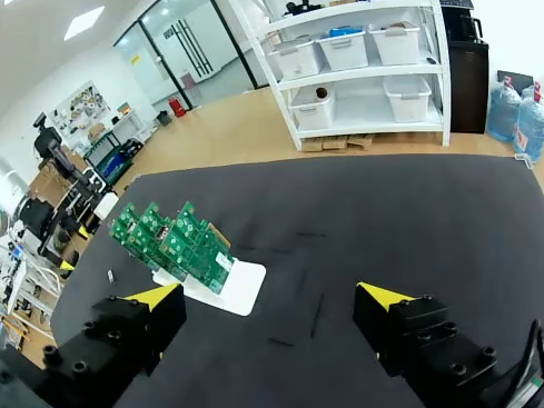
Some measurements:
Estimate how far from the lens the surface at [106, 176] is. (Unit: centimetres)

334.1

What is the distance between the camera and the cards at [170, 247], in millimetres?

228

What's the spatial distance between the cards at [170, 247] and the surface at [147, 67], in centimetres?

537.6

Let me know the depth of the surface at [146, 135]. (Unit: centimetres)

436.6

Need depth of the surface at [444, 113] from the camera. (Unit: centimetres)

110.6

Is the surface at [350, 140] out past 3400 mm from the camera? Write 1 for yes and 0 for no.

0

